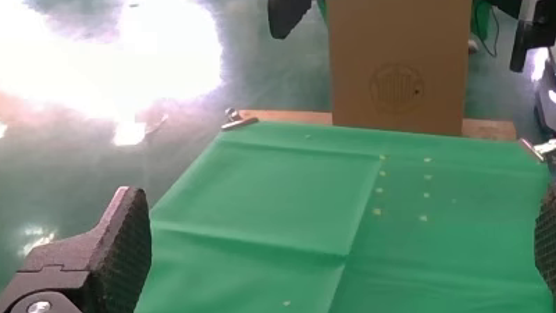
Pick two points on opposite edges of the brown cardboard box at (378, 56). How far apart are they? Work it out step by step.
Physical span ≈ 33.7 cm
Endpoints: (330, 53), (467, 63)
Apparent span = √((467 - 330)² + (63 - 53)²) = 137 px
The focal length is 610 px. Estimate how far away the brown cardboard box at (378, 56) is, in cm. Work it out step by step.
Distance = focal length · physical span / apparent span = 610 · 33.7 / 137 = 150.1 cm
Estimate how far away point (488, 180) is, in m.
0.963
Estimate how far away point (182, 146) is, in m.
2.353
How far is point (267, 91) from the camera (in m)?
2.718
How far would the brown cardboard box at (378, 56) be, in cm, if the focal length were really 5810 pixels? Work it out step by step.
Distance = focal length · physical span / apparent span = 5810 · 33.7 / 137 = 1429.2 cm
